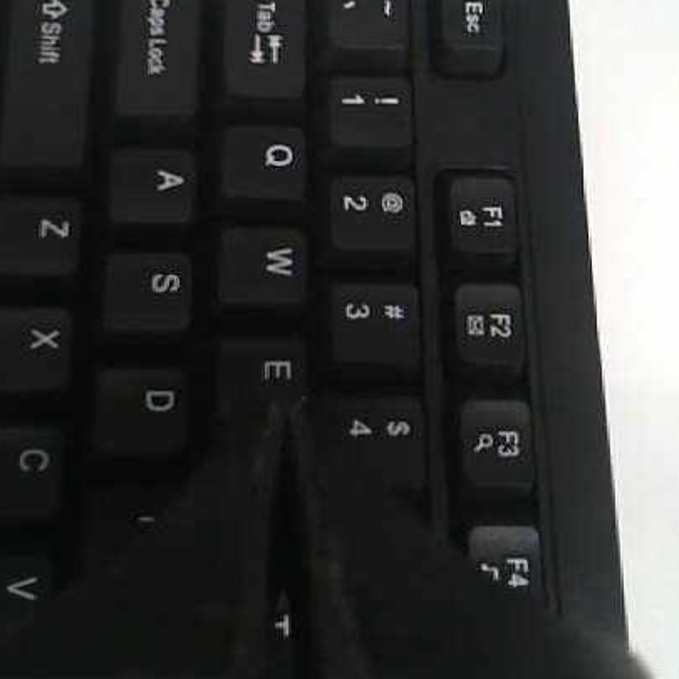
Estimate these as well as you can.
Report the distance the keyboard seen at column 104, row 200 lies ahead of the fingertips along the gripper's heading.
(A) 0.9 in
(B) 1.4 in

B

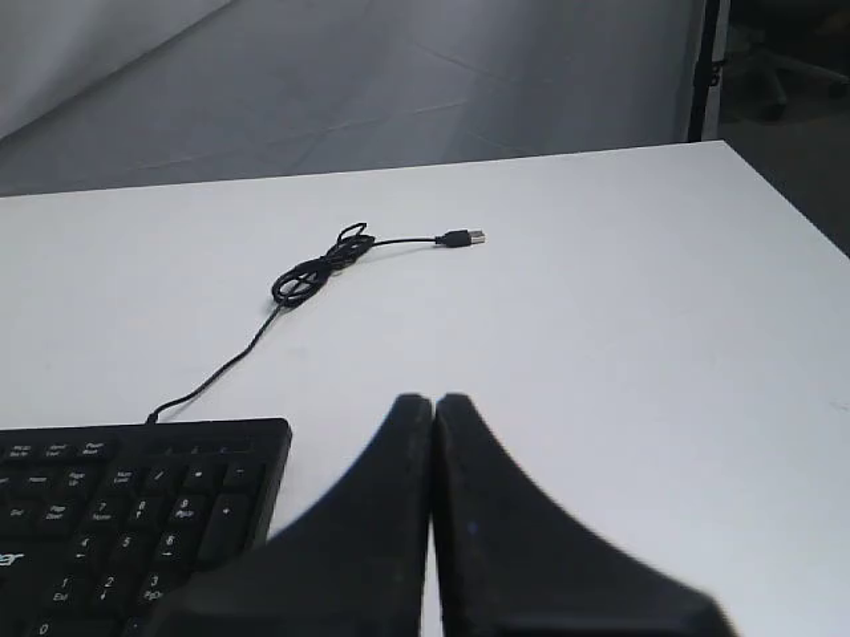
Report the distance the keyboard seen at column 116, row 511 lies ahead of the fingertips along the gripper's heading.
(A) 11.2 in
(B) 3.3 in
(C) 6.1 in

C

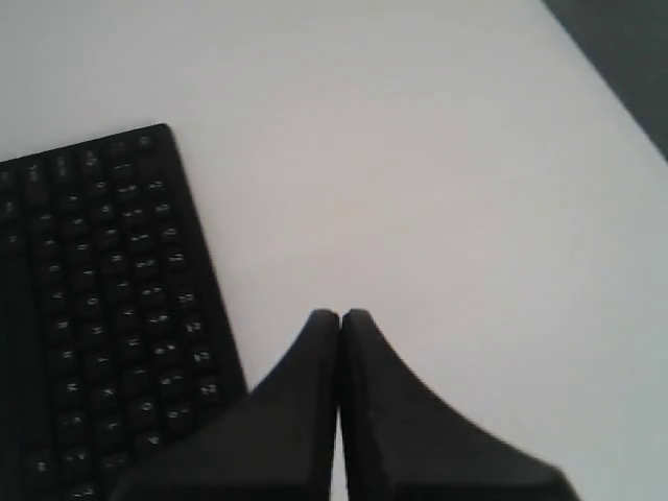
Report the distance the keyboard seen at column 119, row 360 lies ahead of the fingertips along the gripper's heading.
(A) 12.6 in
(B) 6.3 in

B

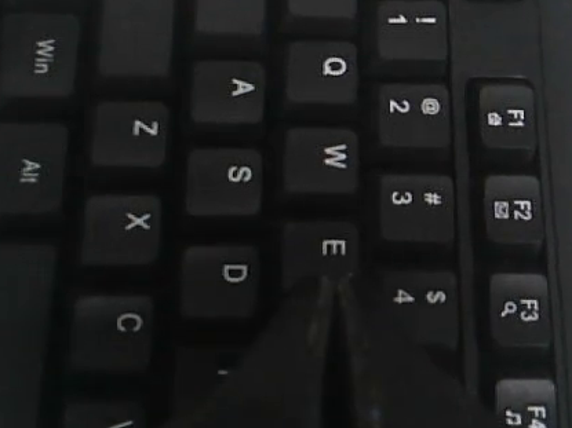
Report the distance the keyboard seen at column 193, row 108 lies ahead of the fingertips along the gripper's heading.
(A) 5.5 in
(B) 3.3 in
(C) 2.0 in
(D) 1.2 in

D

